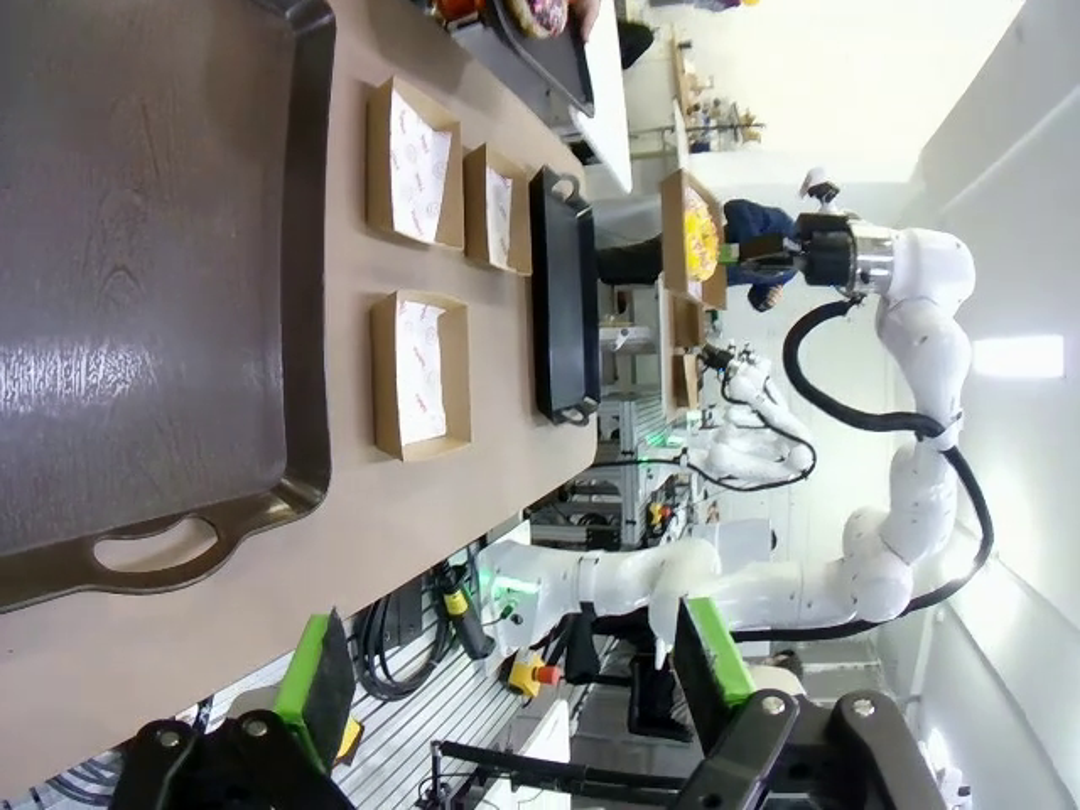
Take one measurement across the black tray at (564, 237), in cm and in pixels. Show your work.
Real size ≈ 40.1 cm
Opposite edges: (560, 175), (568, 422)
Size in the image = √((568 − 560)² + (422 − 175)²) = 247 px
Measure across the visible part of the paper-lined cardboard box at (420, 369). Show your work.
Real size ≈ 15.5 cm
Opposite edges: (417, 291), (425, 458)
Size in the image = √((425 − 417)² + (458 − 291)²) = 167 px
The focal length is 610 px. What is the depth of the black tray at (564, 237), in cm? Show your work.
Distance from the camera = focal length × real size ÷ size in the image = 610 × 40.1 ÷ 247 = 99.0 cm
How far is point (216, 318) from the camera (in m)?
0.334
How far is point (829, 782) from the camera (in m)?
0.087
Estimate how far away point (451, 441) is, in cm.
61.1
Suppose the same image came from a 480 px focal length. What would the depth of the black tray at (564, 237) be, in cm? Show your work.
Distance from the camera = focal length × real size ÷ size in the image = 480 × 40.1 ÷ 247 = 77.9 cm
